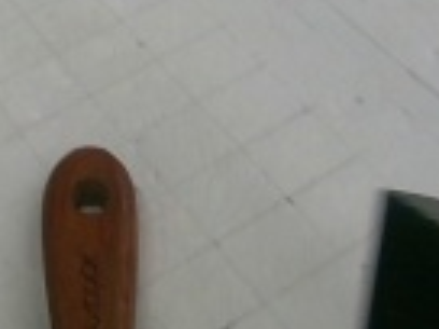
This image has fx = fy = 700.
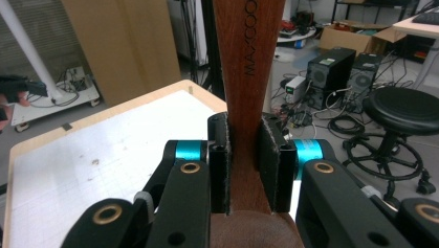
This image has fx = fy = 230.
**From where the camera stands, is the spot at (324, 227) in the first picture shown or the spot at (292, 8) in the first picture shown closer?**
the spot at (324, 227) in the first picture shown

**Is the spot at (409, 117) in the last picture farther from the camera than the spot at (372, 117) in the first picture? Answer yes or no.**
yes

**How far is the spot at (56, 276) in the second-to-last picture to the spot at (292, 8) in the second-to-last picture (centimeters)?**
11.9 cm

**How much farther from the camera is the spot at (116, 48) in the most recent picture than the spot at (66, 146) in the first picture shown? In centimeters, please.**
164.3 cm

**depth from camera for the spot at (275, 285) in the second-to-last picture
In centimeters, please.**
17.8 cm

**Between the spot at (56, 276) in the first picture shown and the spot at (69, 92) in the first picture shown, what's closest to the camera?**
the spot at (56, 276) in the first picture shown

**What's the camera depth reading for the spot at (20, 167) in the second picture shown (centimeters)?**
56.0 cm

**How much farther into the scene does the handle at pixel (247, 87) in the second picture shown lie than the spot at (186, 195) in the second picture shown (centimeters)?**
2.5 cm

